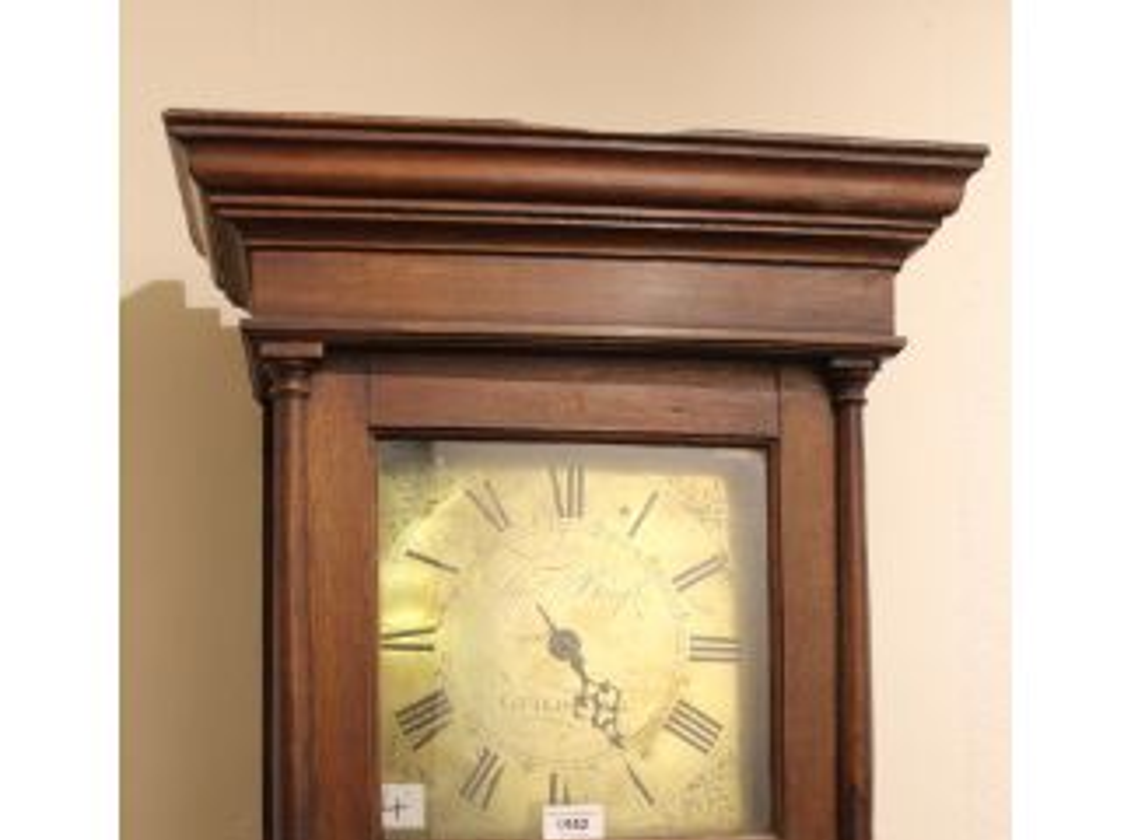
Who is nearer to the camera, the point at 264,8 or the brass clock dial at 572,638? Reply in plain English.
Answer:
From the camera's viewpoint, the closer of the point at 264,8 and the brass clock dial at 572,638 is the brass clock dial at 572,638.
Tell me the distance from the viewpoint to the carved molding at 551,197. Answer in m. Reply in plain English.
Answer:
The z-distance from the camera to the carved molding at 551,197 is 1.275 meters.
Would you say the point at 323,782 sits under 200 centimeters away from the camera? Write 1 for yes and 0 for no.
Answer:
1
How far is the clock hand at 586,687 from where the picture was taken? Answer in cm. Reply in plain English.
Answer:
Relative to the camera, the clock hand at 586,687 sits at a depth of 133.1 centimeters.
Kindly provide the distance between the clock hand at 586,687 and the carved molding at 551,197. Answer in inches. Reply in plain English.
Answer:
The vector from the clock hand at 586,687 to the carved molding at 551,197 has a length of 12.3 inches.
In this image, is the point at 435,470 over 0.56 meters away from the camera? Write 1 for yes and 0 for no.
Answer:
1
